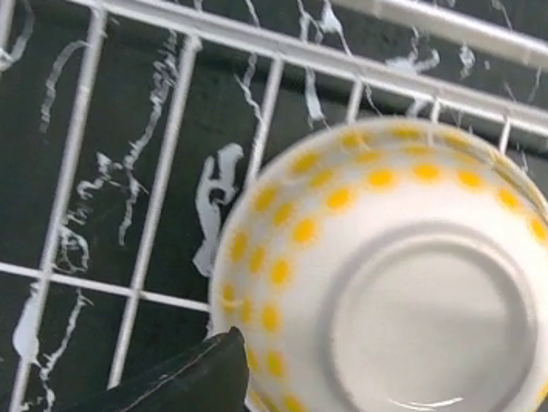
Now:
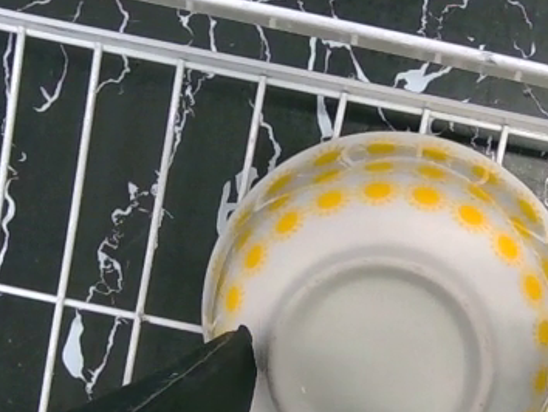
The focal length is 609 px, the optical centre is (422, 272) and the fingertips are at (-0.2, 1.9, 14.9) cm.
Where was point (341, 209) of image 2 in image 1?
[394, 188]
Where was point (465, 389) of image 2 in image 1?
[506, 361]
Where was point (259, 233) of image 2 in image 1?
[303, 207]
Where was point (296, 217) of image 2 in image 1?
[347, 193]
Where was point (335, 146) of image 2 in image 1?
[357, 128]
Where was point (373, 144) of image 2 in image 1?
[396, 129]
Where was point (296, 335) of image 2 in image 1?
[358, 309]
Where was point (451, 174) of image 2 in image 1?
[478, 159]
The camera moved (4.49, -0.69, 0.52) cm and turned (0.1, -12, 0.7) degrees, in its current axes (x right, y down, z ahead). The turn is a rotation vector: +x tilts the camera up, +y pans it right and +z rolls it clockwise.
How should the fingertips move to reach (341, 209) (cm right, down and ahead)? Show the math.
Same point in image 1: (394, 188)
Lens distortion: small
Corrected for the turn = (394, 188) rotated by (-0.1, 12, -0.7) degrees = (521, 188)
Shift in x = 521 - 341 = 180 px
Pixels from centre = 521 - 422 = 99 px
Depth = (focal length · move right - pixels from centre · move ahead) / shift = (609 · 4.49 - 99 · 0.52) / 180 = (2734.41 - 51.48) / 180 = 2682.93 / 180 = 14.9 cm
Right of the camera = (x - centre x) · depth / focal length = (341 - 422) · 14.9 / 609 = -2.0 cm
Down from the camera = (y - centre y) · depth / focal length = (209 - 272) · 14.9 / 609 = -1.5 cm
Offset = (right, down, depth) - fingertips = (-2.0, -1.5, 14.9) - (-0.2, 1.9, 14.9) = (-1.8, -3.4, 0.0) cm
Between the fingers? no
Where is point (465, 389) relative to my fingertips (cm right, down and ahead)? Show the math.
Same point in image 1: (506, 361)
Lens distortion: small
Corrected for the turn = (506, 361) rotated by (-0.1, 12, -0.7) degrees = (643, 365)
Shift in x = 643 - 465 = 178 px
Pixels from centre = 643 - 422 = 221 px
Depth = (focal length · move right - pixels from centre · move ahead) / shift = (609 · 4.49 - 221 · 0.52) / 178 = (2734.41 - 114.92) / 178 = 2619.49 / 178 = 14.7 cm
Right of the camera = (x - centre x) · depth / focal length = (465 - 422) · 14.7 / 609 = 1.0 cm
Down from the camera = (y - centre y) · depth / focal length = (389 - 272) · 14.7 / 609 = 2.8 cm
Offset = (right, down, depth) - fingertips = (1.0, 2.8, 14.7) - (-0.2, 1.9, 14.9) = (1.2, 0.9, -0.2) cm
Between the fingers? yes
